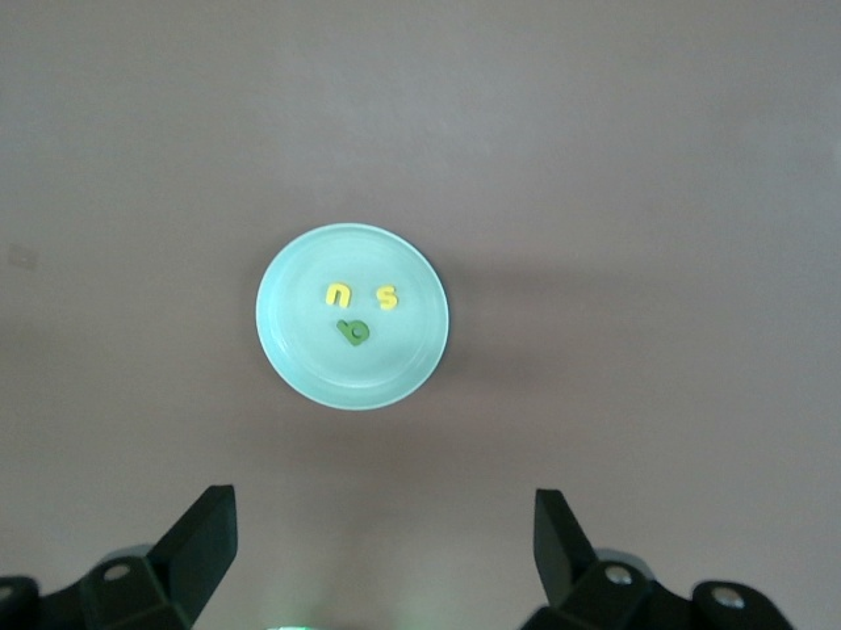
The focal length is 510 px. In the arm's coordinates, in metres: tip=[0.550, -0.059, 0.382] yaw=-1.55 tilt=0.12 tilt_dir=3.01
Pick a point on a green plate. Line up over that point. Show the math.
Green plate: at (352, 315)
Going straight down, the gripper lands at: (416, 289)
Gap right in the picture ~ -0.068 m
Gap up in the picture ~ -0.029 m
Picture right, in the arm's axes = (cos(yaw), sin(yaw)) = (cos(-1.55), sin(-1.55)) = (0.021, -1.000)
Picture up, in the arm's axes = (-sin(yaw), cos(yaw)) = (1.000, 0.021)
Move = gap right * picture right + gap up * picture up = -0.068 * (0.021, -1.000) + (-0.029) * (1.000, 0.021) = (-0.030, 0.067) m
New position = tip + move = (0.550, -0.059) + (-0.030, 0.067) = (0.520, 0.008) m
Length of the move = sqrt((-0.030)**2 + 0.067**2) = 0.073 m
Lined up before the move (within 0.02 m)? 0.073 >= 0.02, so no
